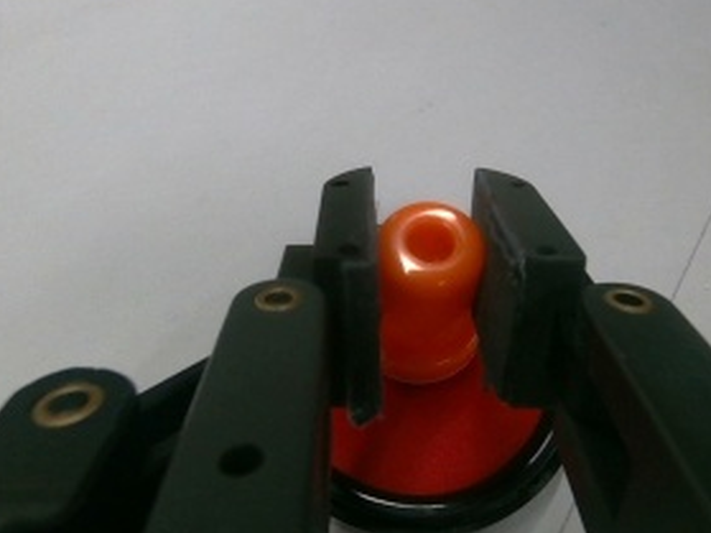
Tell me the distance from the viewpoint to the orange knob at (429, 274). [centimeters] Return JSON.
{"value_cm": 9.1}
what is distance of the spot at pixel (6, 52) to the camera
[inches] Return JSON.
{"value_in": 7.3}
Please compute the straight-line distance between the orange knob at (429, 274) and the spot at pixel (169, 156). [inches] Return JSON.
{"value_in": 3.9}
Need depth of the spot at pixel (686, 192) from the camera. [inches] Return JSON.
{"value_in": 5.9}
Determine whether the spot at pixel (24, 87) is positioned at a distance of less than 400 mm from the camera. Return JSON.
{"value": true}
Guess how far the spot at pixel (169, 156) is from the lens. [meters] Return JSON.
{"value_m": 0.159}
